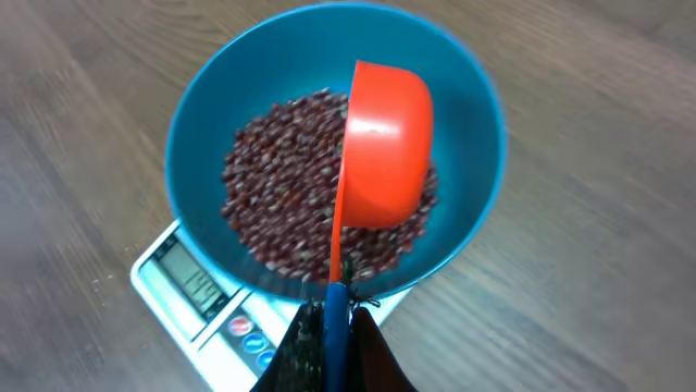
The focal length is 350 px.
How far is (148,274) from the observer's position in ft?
0.806

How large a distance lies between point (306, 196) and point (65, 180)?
0.760ft

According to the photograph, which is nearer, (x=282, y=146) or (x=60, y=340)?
(x=282, y=146)

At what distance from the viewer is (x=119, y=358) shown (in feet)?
0.794

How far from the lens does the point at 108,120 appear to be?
318mm

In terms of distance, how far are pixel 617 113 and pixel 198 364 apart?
361mm

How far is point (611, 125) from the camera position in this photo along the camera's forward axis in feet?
0.907

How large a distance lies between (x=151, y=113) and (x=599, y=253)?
1.234 feet

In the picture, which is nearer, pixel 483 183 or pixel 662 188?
pixel 483 183

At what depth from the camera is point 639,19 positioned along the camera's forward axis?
307 millimetres

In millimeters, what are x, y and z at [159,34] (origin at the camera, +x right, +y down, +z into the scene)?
(-187, -161, 352)

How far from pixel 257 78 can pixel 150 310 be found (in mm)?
180

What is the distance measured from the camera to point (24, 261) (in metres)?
0.274

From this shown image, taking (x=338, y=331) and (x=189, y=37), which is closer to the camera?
(x=338, y=331)

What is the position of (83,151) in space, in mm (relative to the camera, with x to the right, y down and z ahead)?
(-230, -37, 307)

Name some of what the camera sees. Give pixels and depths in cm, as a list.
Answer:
- orange-red scoop (380,152): 13.5 cm

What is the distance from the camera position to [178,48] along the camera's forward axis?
0.343 m

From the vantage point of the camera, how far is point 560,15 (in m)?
0.321
